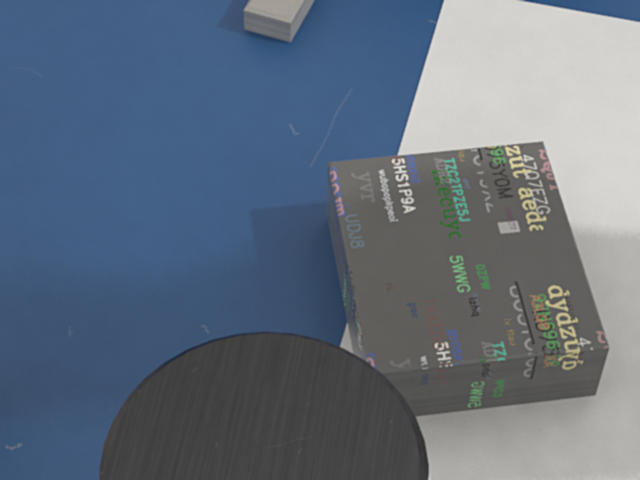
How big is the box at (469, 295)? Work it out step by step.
True size: about 8.7 cm
Opposite edges: (453, 150), (483, 408)
Size in pixels = sqrt((483 - 453)^2 + (408 - 150)^2) = 260 px
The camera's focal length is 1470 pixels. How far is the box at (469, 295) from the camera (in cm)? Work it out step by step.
Depth = focal length * true size / size in pixels = 1470 * 8.7 / 260 = 49.2 cm
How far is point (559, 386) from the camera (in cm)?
44.9
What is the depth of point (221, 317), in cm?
47.5
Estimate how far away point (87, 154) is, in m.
0.518
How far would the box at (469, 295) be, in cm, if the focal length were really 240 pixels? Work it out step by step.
Depth = focal length * true size / size in pixels = 240 * 8.7 / 260 = 8.0 cm
